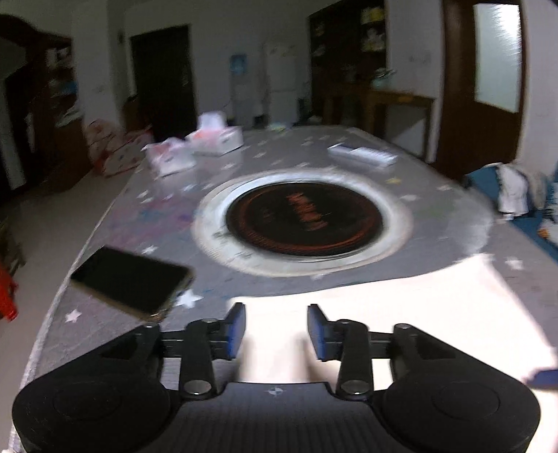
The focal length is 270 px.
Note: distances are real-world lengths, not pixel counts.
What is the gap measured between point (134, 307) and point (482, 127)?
260.0 cm

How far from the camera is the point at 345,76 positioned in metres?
3.585

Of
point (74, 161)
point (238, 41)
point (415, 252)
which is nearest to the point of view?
point (415, 252)

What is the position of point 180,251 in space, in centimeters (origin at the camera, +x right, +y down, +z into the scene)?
(-12.1, 3.0, 31.7)

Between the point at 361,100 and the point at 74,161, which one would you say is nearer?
the point at 361,100

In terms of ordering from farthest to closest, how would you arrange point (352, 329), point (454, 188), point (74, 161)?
point (74, 161) > point (454, 188) > point (352, 329)

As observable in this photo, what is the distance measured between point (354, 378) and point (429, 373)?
20mm

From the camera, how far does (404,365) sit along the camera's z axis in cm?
6.3

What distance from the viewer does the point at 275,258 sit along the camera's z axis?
30.3 cm

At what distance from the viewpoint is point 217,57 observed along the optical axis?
3868 millimetres

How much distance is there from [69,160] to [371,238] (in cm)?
382.5

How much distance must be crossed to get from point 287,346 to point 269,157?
1.650 ft

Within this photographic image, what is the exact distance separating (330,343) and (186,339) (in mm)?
57

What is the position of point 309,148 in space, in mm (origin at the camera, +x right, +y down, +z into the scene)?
(77, -201, 677)

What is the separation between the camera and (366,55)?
2.830 m

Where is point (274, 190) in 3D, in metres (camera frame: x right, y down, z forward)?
(-0.008, -0.062, 0.464)

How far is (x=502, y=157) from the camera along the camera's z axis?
1585 mm

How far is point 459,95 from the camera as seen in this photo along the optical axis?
180.0 centimetres

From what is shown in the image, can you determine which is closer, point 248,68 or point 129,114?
point 129,114

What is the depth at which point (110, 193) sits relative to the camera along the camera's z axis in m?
2.345

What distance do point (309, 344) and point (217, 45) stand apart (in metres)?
4.886

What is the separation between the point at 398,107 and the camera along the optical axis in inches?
98.98

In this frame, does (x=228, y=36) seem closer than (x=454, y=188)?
No
